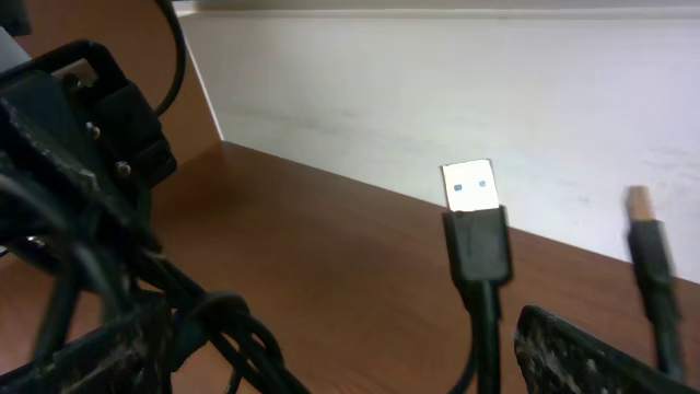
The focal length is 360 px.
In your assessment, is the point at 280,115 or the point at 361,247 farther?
the point at 280,115

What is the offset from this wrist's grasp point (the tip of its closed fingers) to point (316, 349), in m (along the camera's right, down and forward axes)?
(-0.045, 0.193, 0.428)

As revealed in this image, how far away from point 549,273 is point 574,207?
115 millimetres

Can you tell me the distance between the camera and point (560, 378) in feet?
0.259

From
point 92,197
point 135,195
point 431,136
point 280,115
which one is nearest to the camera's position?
point 92,197

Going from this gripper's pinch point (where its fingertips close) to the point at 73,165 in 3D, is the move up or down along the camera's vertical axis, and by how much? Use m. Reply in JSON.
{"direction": "up", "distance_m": 0.045}

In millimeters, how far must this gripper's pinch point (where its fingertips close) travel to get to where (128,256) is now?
75

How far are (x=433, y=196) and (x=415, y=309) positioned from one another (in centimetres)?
26.8

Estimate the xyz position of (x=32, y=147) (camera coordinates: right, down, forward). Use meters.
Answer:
(-0.111, -0.017, 0.124)

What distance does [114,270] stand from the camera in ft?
0.357

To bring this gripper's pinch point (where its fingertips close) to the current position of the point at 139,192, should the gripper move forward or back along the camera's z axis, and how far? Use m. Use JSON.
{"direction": "forward", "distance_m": 0.068}

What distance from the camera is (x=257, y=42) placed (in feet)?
2.603

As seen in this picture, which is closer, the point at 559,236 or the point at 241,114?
the point at 559,236

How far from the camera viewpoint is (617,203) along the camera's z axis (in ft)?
1.750

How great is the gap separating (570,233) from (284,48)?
0.658 metres

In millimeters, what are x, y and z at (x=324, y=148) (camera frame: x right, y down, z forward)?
(-55, -113, 861)

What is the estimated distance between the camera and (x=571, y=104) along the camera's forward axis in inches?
19.54

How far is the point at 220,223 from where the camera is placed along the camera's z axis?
0.789 m

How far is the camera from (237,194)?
2.865ft

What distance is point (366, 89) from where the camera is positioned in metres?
0.689

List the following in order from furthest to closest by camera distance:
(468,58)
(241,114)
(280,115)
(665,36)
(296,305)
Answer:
(241,114) → (280,115) → (296,305) → (468,58) → (665,36)

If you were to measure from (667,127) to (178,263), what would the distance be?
2.682ft

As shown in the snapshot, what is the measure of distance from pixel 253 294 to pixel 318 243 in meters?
0.158

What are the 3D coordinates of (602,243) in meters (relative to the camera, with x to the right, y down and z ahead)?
(0.422, 0.080, 0.582)

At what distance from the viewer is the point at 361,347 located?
516 mm

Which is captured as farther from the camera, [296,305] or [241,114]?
[241,114]

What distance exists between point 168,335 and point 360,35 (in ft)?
2.077
